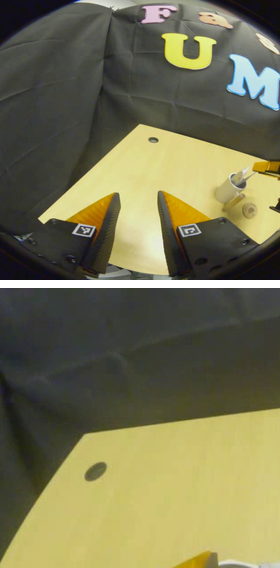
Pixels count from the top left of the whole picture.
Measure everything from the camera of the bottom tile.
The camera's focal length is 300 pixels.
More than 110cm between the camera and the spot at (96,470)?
no

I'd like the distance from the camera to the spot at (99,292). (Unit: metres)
0.530m

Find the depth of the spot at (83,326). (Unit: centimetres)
60.2cm

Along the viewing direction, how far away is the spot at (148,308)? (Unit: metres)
0.505m

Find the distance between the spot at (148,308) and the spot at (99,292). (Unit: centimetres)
12.0cm

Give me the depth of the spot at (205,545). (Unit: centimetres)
34.3cm

